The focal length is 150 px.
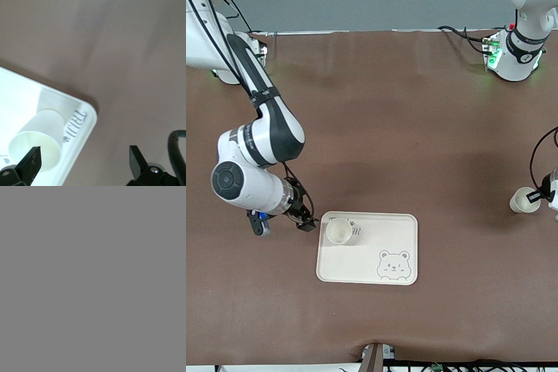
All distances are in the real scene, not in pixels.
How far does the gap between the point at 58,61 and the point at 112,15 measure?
10.9 cm

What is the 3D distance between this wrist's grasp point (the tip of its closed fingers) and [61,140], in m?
0.06

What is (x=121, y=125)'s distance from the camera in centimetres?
29.3

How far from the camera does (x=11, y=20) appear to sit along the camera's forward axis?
0.736 feet

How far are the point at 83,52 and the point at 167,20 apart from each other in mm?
137

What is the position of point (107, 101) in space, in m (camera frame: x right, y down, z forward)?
(0.027, 0.015, 0.274)

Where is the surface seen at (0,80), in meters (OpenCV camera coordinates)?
(-0.158, -0.021, 0.256)

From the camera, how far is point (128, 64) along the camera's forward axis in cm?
24.9

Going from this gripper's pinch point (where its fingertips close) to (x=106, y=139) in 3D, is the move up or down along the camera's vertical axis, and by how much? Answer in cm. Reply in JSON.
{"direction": "down", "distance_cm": 3.5}

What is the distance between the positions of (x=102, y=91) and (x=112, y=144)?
0.394 ft

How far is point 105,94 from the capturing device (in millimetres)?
268

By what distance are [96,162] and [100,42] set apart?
0.25 meters

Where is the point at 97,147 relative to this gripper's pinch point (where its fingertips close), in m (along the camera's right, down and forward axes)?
(0.019, 0.054, 0.149)

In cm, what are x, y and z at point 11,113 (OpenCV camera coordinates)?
(-15.3, 3.7, 28.1)

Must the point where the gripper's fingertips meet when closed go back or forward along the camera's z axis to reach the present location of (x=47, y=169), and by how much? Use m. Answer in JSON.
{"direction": "forward", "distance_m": 0.045}

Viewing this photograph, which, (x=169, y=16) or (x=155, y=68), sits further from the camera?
(x=155, y=68)

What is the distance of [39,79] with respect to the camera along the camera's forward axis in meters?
0.26

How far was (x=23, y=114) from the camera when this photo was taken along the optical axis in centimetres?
28.2

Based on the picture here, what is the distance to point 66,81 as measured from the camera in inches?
10.23

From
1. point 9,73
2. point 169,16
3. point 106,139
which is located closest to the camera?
point 169,16

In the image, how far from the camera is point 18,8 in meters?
0.22

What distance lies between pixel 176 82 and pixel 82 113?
17.5cm

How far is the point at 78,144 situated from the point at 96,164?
2.75 inches

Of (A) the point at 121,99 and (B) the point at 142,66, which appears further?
(A) the point at 121,99

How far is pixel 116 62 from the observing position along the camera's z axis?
248 mm

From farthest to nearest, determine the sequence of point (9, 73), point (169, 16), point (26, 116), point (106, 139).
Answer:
point (106, 139), point (26, 116), point (9, 73), point (169, 16)

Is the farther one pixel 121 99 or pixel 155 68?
pixel 121 99
